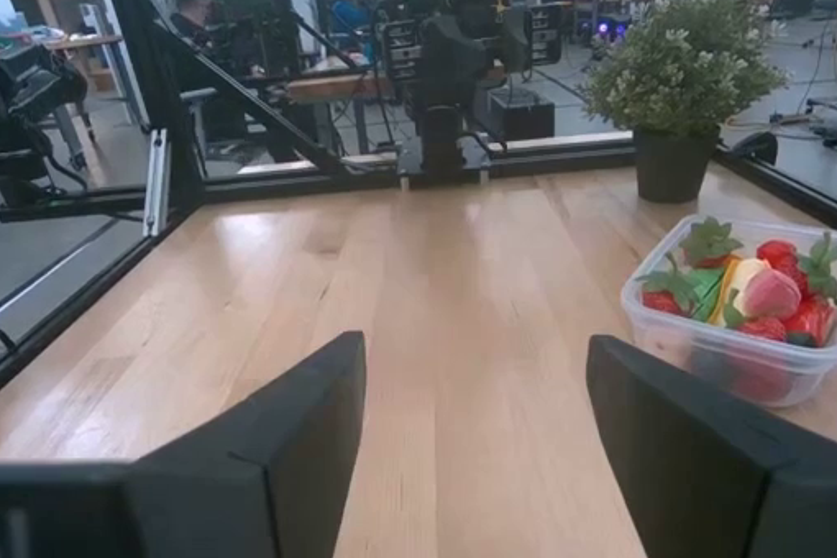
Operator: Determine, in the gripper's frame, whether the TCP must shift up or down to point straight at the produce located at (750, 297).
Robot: down
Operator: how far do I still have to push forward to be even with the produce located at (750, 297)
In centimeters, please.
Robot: around 22.0 cm
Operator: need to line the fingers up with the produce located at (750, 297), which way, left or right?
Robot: right
